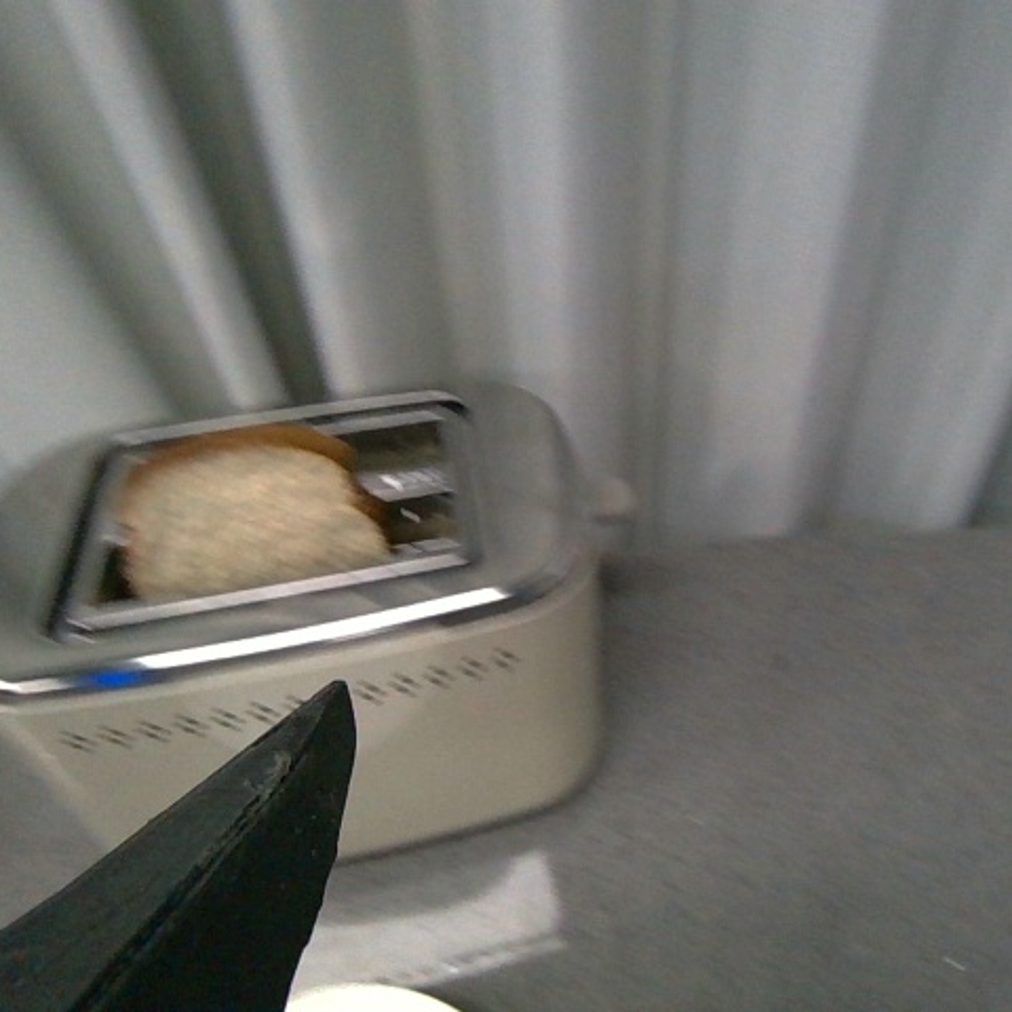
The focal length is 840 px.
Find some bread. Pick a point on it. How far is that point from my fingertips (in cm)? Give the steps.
Where the fingertips would meet: pixel (676, 705), depth: about 10.0 cm
Bread: pixel (260, 504), depth: about 32.6 cm
Forward = object depth - fingertip depth = 32.6 - 10.0 = 22.6 cm
Right of the fingertips: about -14.4 cm
Down from the fingertips: about -2.7 cm
Total distance = sqrt(forward^2 + right^2 + down^2) = sqrt(22.6^2 + (-14.4)^2 + (-2.7)^2) = 26.9 cm
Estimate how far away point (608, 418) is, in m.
0.548
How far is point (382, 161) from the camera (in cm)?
42.7
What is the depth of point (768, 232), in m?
0.460
